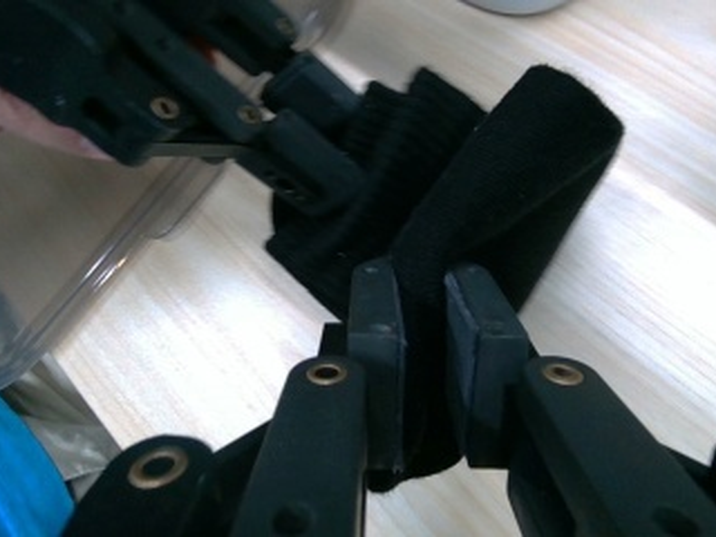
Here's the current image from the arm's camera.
the spot at pixel x=32, y=385 camera depth = 255 mm
distance the spot at pixel x=672, y=260 to the spot at pixel x=256, y=403 = 140 mm
foreground pick, the spot at pixel x=672, y=260 vs the spot at pixel x=88, y=468 = the spot at pixel x=672, y=260
measured depth of the spot at pixel x=57, y=441 = 226 mm
the spot at pixel x=256, y=403 depth value = 164 mm
the spot at pixel x=656, y=227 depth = 147 mm
distance the spot at pixel x=66, y=137 to the spot at pixel x=656, y=227 = 170 mm
